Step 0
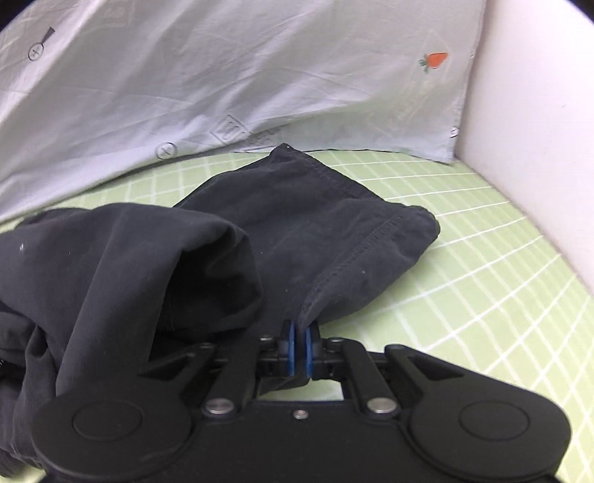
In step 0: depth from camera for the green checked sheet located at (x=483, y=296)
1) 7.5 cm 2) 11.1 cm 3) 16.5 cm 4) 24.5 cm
4
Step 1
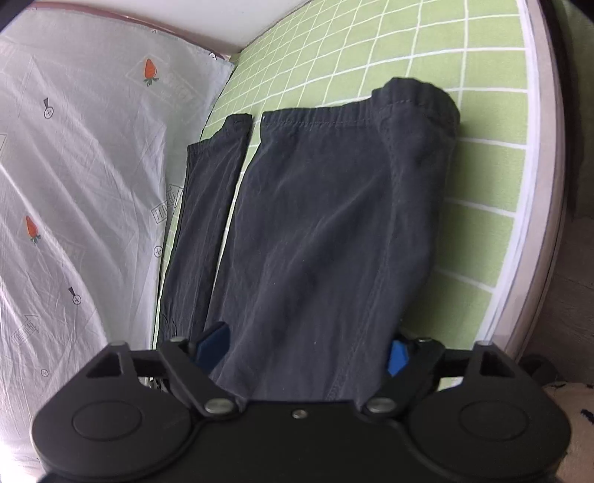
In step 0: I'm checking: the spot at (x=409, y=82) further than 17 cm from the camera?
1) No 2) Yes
2
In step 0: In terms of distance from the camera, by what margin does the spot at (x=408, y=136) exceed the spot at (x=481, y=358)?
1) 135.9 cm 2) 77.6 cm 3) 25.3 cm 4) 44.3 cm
3
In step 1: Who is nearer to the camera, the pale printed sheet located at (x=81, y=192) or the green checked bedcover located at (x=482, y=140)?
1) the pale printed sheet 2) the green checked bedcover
2
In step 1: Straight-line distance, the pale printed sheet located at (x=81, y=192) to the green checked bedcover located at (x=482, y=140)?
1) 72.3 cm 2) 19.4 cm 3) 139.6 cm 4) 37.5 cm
1
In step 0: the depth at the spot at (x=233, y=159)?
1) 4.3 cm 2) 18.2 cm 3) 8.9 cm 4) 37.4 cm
4
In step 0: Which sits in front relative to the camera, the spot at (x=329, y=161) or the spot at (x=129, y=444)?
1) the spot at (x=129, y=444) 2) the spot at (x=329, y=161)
1
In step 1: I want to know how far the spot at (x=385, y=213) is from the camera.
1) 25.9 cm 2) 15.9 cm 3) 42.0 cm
2
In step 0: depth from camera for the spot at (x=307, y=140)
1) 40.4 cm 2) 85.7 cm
1
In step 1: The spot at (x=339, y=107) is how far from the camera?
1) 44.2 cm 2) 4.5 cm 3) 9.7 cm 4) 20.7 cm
4
